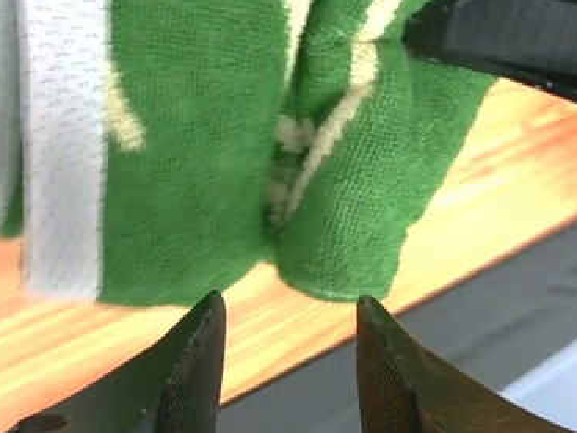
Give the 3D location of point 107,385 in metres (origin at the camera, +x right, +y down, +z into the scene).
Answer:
(-0.026, 0.024, 0.088)

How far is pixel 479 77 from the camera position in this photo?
0.555 feet

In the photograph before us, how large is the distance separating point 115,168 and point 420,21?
0.280 feet

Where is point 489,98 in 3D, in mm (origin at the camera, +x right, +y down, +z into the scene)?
(79, -46, 239)

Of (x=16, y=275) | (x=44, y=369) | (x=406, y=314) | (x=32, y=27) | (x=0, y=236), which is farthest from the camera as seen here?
(x=406, y=314)

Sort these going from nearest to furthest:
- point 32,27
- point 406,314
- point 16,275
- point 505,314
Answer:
1. point 32,27
2. point 16,275
3. point 406,314
4. point 505,314

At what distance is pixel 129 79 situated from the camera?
133 millimetres

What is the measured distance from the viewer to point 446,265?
0.28m

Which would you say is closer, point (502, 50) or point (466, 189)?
point (502, 50)

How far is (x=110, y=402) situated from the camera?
0.267 feet

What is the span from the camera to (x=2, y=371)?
179mm

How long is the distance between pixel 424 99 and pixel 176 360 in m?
0.10

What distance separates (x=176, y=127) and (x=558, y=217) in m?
0.24

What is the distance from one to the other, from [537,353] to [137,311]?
0.932 feet

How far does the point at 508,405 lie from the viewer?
0.08 metres

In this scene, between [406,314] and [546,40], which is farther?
[406,314]

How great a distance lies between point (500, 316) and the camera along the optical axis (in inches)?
13.07

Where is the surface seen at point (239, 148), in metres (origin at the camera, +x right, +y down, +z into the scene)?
(-0.012, -0.017, 0.156)

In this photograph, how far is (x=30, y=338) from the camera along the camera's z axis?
0.18m

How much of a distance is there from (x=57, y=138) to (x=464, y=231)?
0.20 meters

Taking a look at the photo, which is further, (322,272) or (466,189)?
(466,189)

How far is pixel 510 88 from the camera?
244mm
